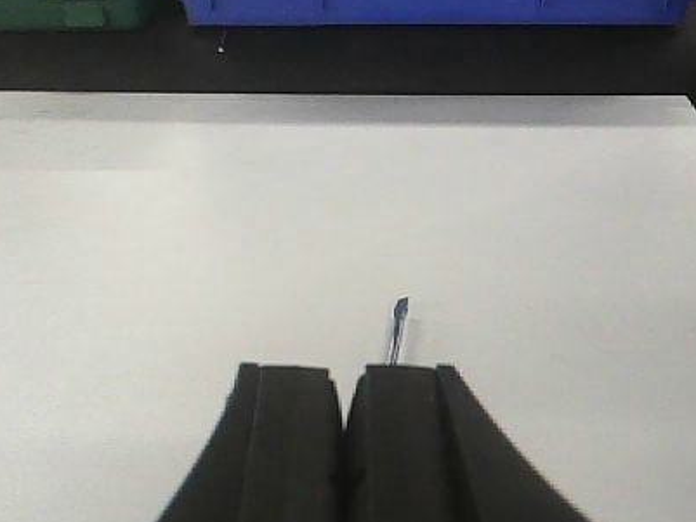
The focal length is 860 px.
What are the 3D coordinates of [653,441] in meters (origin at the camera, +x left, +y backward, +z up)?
(-0.131, -0.378, -0.077)

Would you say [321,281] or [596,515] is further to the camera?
[321,281]

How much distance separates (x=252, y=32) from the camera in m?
0.76

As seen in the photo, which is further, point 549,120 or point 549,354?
point 549,120

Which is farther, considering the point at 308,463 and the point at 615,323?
the point at 615,323

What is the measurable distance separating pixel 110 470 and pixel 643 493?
0.725 ft

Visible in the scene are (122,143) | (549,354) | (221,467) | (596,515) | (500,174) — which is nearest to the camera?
(221,467)

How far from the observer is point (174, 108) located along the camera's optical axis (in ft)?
2.34

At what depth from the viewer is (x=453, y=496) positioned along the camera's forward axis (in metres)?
0.09

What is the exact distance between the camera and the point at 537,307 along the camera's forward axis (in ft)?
1.52

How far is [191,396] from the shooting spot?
41.4 cm

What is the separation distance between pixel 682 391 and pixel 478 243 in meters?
0.16

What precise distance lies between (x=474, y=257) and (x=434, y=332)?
3.03 inches

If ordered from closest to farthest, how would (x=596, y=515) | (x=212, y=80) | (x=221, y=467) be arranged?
(x=221, y=467), (x=596, y=515), (x=212, y=80)

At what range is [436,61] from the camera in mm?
728

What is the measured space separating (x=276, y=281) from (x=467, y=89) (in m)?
0.31

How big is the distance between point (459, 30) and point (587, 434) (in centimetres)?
45.7

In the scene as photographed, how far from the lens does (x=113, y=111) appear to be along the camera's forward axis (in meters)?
0.71

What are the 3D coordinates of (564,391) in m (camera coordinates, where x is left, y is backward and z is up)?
(-0.101, -0.407, -0.060)

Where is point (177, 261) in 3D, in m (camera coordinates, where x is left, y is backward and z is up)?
(0.102, -0.518, 0.000)

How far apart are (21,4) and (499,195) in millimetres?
471

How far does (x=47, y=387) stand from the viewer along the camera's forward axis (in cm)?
42.4

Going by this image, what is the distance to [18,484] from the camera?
0.37 metres
